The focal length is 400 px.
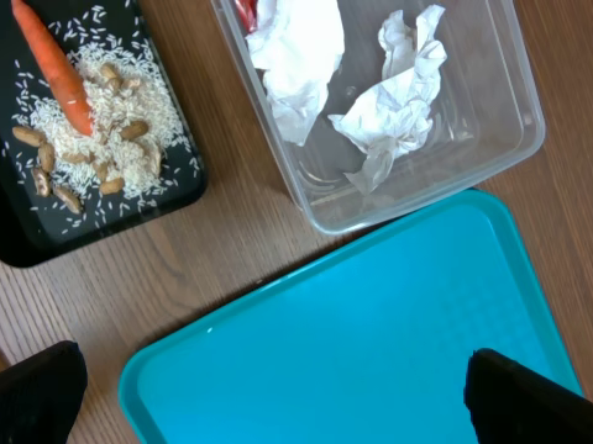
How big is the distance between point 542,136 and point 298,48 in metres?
0.192

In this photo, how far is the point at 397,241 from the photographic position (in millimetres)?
397

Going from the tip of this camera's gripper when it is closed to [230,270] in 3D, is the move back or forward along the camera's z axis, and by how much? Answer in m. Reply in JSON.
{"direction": "forward", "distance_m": 0.282}

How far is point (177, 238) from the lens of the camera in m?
0.367

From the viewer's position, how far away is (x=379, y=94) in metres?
0.333

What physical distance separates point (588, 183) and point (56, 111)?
516 millimetres

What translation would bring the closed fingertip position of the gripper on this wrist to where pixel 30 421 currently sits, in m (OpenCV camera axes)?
(-0.046, 0.004, -0.021)

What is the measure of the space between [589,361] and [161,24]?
0.555 metres

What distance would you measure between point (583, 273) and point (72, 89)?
523 mm

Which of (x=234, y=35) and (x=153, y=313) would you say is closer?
(x=234, y=35)

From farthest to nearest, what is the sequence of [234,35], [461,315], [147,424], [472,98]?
[461,315]
[147,424]
[472,98]
[234,35]

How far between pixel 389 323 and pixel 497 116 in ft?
0.701

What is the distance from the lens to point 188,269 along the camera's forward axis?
0.371m

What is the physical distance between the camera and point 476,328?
42.1 centimetres

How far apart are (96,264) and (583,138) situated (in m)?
0.491

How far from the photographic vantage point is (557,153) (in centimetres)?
41.3

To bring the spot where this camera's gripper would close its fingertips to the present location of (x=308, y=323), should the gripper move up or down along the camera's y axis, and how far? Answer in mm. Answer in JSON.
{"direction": "down", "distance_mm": 66}

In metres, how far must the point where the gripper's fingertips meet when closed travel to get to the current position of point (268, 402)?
0.336

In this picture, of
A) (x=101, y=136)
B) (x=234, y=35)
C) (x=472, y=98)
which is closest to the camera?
(x=234, y=35)

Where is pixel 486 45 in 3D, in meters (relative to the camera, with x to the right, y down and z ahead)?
(0.144, -0.135, 0.310)

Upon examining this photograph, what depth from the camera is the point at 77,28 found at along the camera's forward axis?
13.00 inches

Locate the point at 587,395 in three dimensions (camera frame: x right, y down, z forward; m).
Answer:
(0.319, 0.191, 0.451)

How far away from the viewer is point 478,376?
0.303 feet

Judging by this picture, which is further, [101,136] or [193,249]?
[193,249]

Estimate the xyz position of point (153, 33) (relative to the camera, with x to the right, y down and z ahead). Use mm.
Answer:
(-125, -165, 344)

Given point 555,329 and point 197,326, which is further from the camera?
point 555,329

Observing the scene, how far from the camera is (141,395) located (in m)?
0.378
